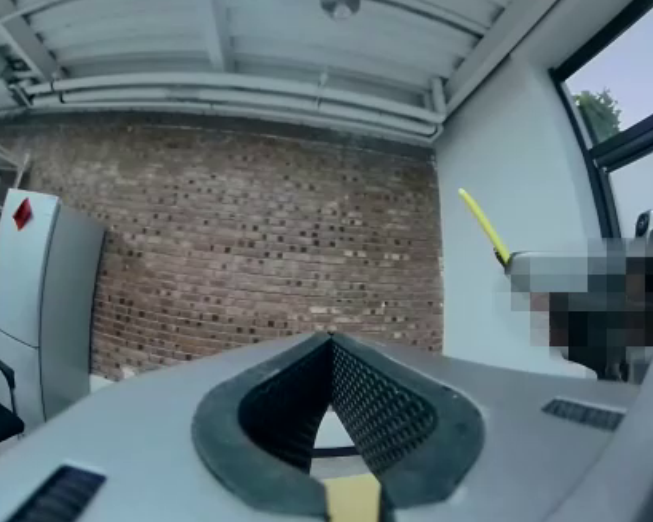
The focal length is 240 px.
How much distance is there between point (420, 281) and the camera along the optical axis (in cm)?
179.7

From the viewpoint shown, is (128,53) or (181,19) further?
(128,53)

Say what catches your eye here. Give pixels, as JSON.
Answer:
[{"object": "yellow knife", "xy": [486, 227]}]

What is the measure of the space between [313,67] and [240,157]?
35.72 inches

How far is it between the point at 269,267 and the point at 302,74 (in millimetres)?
1508

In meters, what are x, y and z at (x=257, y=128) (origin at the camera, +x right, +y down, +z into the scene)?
(-0.546, -1.022, 1.649)

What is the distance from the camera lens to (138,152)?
4.749ft

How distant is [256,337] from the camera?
1553 millimetres

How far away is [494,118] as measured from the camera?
121.3 centimetres

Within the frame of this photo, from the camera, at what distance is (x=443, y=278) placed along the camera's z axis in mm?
1836

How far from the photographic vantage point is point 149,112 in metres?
1.474

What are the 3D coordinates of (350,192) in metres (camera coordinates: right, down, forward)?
(0.183, -0.516, 1.753)

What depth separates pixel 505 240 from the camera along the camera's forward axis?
1.234 m

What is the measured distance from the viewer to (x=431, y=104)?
1.572 meters

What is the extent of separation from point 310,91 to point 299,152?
47.7 centimetres

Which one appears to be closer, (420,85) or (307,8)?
(307,8)

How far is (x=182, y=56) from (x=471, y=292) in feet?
9.121

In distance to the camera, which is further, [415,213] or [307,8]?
[415,213]
